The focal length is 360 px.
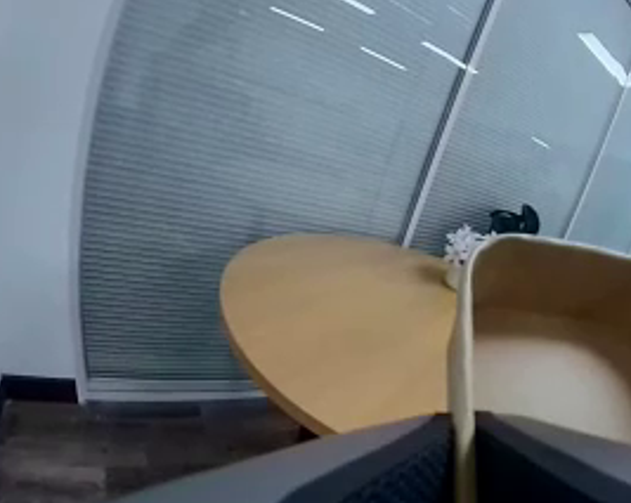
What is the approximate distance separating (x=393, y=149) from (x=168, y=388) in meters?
1.219

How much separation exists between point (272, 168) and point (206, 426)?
95.7 cm

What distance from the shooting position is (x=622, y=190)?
5.662 ft

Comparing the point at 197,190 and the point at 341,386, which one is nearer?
the point at 341,386

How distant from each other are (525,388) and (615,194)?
244.3 cm

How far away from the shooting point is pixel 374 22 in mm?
1029

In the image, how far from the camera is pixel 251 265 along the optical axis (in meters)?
0.849

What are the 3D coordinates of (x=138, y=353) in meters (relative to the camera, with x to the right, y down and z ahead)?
(-0.639, 0.347, 1.294)

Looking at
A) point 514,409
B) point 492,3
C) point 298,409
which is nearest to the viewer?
point 514,409

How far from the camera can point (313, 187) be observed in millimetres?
1223

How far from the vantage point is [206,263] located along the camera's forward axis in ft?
4.063

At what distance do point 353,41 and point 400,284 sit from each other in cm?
77.0

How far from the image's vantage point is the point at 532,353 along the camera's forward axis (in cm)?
13.1

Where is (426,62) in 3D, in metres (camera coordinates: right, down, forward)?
(0.346, -0.668, 1.120)

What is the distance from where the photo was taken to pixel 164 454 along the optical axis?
3.900ft

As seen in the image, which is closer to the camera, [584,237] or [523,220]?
[523,220]

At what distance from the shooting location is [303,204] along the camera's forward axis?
4.070 feet

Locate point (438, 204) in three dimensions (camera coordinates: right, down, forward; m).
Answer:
(0.482, -0.194, 1.372)

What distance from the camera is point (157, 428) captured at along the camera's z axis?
1275mm

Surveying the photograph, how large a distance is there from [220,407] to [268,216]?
791 mm

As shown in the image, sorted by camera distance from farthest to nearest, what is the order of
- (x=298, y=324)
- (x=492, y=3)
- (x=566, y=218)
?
(x=566, y=218), (x=492, y=3), (x=298, y=324)

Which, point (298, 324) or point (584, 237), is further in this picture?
point (584, 237)

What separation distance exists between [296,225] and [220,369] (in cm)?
64.3
